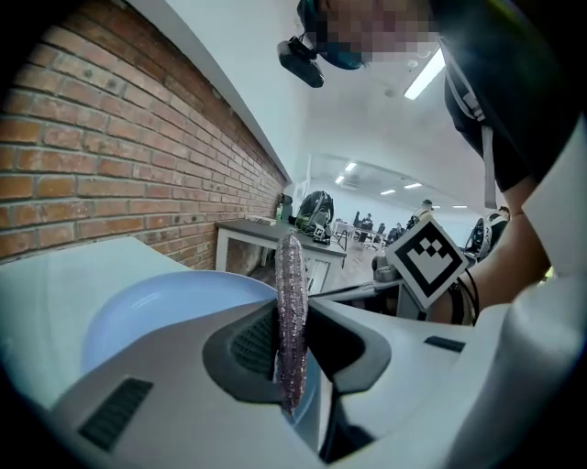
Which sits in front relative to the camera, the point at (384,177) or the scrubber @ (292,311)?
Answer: the scrubber @ (292,311)
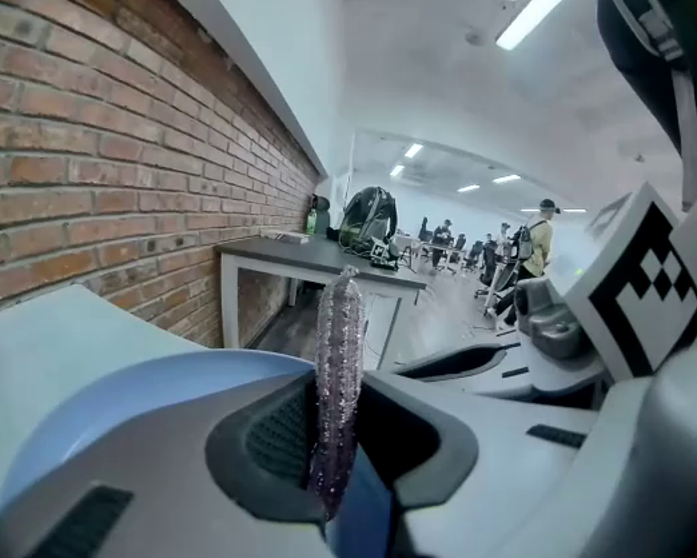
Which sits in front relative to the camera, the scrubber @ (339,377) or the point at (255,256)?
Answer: the scrubber @ (339,377)
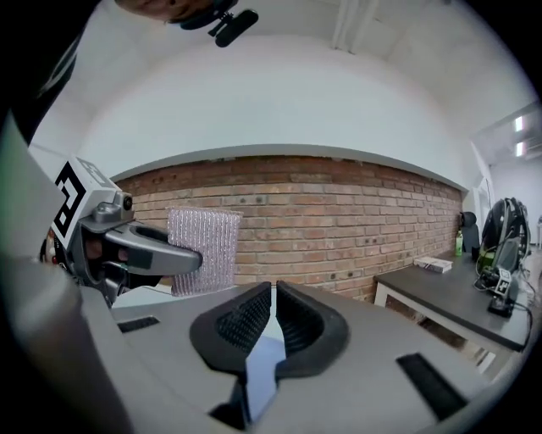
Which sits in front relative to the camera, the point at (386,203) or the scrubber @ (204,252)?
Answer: the scrubber @ (204,252)
